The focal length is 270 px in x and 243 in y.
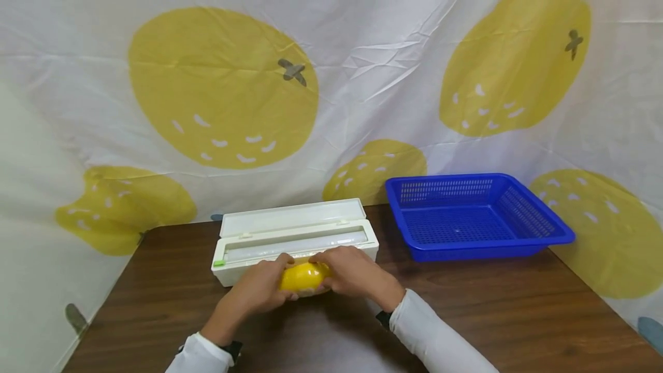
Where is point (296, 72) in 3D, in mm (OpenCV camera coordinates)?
(-71, -227, 473)

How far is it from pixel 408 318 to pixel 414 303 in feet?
0.084

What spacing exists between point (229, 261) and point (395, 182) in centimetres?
44.5

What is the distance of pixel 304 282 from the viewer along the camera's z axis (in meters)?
0.498

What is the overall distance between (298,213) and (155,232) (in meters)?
0.409

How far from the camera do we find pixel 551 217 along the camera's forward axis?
0.592 metres

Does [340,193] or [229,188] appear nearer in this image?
[229,188]

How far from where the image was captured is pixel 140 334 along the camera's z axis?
0.493m

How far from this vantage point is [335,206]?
0.663m

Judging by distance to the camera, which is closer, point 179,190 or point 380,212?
point 179,190

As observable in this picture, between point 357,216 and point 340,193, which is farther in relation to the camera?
point 340,193

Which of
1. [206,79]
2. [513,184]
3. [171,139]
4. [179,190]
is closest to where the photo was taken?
[206,79]

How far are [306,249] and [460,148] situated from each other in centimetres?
48.2

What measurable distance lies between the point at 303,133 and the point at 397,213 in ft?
0.933

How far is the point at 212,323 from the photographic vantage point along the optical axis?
0.375 metres

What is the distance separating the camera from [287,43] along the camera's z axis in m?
0.440

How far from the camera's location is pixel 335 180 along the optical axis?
2.239 feet

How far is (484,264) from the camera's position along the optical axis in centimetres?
60.7

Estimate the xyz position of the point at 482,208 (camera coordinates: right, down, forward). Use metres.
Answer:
(0.415, 0.066, 0.753)

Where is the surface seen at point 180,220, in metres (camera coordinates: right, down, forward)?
(-0.420, 0.097, 0.718)

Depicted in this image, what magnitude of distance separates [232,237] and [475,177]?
65.1 cm

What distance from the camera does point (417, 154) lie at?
2.263 ft

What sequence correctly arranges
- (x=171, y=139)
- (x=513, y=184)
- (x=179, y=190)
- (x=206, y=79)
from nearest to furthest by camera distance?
(x=206, y=79)
(x=171, y=139)
(x=179, y=190)
(x=513, y=184)
